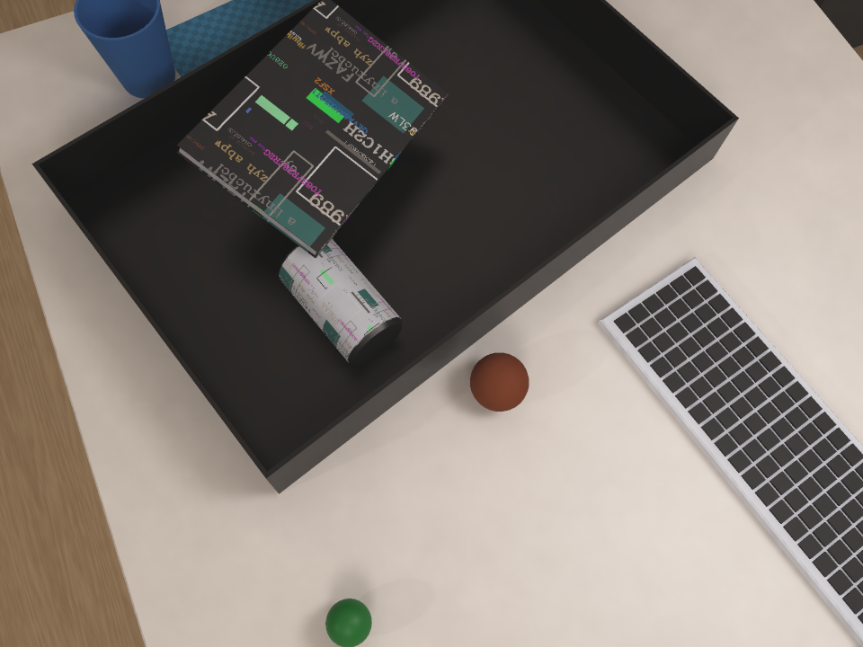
Prompt: Distance from camera to the can at pixel (341, 302): does it exceed 20 inches? Reply YES or NO.
Response: YES

Prompt: Distance from camera to the surface at (193, 191): does it exceed 60 inches? Reply YES or NO.
Response: NO

Prompt: Distance from camera to the ball at pixel (348, 623): does it exceed 50 inches? Reply YES or NO.
Response: NO

Prompt: Distance from camera to the book at pixel (314, 126): does it exceed 70 inches? Reply YES or NO.
Response: NO

Prompt: Distance from camera to the surface at (327, 207): does it exceed 55 inches? Reply YES or NO.
Response: NO

Prompt: Distance from camera to the surface at (587, 262): does it exceed 20 inches? Reply YES or NO.
Response: YES

Prompt: Depth reading at the keyboard at pixel (754, 426) (inches)?
Response: 29.9 inches

